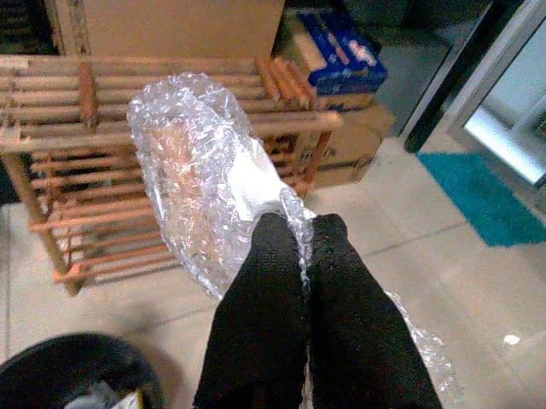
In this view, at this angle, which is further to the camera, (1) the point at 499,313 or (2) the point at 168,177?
(1) the point at 499,313

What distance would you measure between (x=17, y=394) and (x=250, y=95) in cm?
63.8

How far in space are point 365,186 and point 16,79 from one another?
3.367 feet

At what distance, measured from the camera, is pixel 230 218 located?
0.110m

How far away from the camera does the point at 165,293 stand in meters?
0.842

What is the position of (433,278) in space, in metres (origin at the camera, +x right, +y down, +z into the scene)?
(0.487, 0.230, 1.035)

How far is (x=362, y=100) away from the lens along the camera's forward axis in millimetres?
1011

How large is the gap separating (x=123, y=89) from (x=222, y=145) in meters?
0.580

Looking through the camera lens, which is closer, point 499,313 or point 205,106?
point 205,106

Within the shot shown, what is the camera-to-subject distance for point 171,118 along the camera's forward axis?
0.417 ft

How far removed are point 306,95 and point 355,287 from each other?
671 millimetres

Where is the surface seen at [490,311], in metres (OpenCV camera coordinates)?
(0.639, 0.321, 1.003)

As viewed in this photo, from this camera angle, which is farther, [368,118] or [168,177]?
[368,118]

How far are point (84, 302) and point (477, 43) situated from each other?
1.442m

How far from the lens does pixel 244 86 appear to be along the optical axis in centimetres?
70.9

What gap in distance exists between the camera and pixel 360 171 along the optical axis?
1.205 meters

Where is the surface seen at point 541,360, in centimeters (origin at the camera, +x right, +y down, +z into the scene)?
(73.5, 43.1, 93.9)

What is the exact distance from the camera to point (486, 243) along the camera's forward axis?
118.4 centimetres

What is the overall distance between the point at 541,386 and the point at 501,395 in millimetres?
132

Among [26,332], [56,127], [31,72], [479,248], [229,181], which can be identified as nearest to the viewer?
[229,181]

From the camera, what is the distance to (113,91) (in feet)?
1.955

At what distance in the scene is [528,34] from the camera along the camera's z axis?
1299mm

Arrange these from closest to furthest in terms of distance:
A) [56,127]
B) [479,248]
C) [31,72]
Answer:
[56,127] → [31,72] → [479,248]
